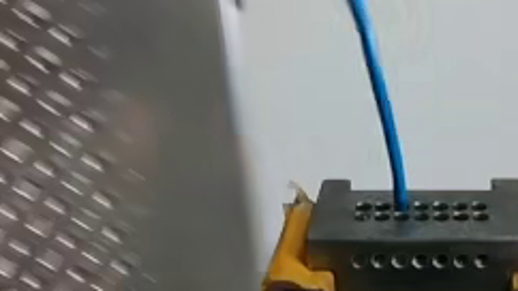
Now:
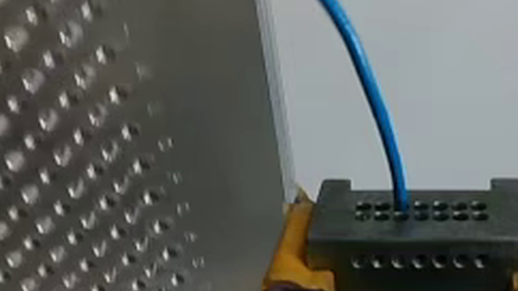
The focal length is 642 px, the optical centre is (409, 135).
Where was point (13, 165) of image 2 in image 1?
out of view
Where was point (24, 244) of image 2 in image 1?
out of view
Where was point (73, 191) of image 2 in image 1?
out of view
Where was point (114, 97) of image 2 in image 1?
out of view
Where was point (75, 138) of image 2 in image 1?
out of view
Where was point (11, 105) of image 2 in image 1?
out of view
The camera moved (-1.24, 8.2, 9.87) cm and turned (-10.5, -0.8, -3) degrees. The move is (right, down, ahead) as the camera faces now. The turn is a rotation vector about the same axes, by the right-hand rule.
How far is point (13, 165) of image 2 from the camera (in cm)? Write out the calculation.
Match in image 1: out of view, so can't triangulate
Depth by eye ≈ 28.6 cm
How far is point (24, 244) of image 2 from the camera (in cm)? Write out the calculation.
Match in image 1: out of view, so can't triangulate
Depth by eye ≈ 31.4 cm
